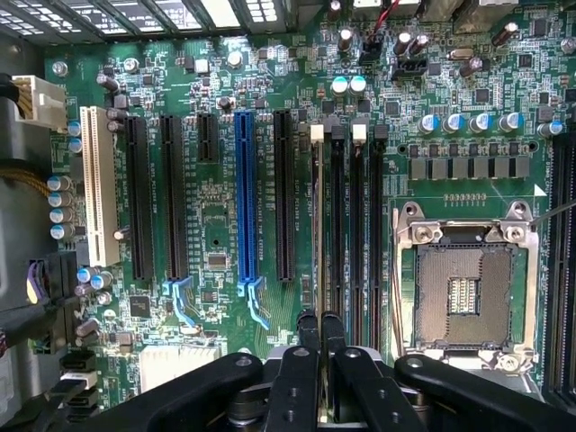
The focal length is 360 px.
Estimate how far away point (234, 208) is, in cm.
19.8
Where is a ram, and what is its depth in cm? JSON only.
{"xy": [317, 225], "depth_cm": 19.3}
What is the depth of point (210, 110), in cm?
19.5
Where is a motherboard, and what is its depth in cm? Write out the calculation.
Position in the image: (217, 235)
Endpoints: (54, 211), (565, 197)
Span in pixels = sqrt((565 - 54)**2 + (211 - 197)**2) = 511 px
Real span ~ 27.4 cm
Distance from the camera = focal length * real span / span in pixels = 360 * 27.4 / 511 = 19.3 cm
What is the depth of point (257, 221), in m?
0.20
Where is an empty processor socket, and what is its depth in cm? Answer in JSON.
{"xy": [463, 289], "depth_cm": 19.0}
